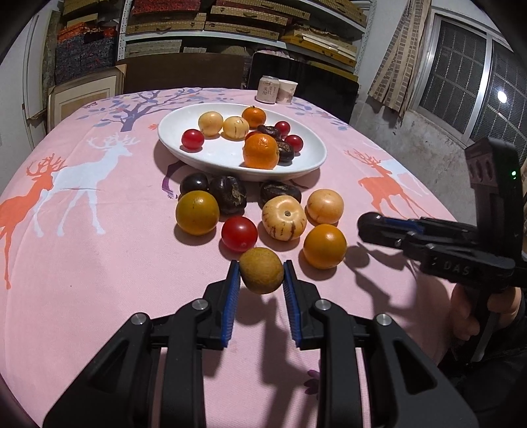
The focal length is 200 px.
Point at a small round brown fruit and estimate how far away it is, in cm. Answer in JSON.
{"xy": [261, 271], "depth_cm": 10.6}
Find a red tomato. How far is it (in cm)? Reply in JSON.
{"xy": [239, 233], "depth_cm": 15.5}
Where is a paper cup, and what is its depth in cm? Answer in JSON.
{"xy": [287, 91], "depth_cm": 57.5}
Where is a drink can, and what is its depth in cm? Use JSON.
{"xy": [269, 89], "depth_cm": 54.3}
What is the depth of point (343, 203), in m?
0.212
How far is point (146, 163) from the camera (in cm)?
23.1
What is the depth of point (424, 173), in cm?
111.3
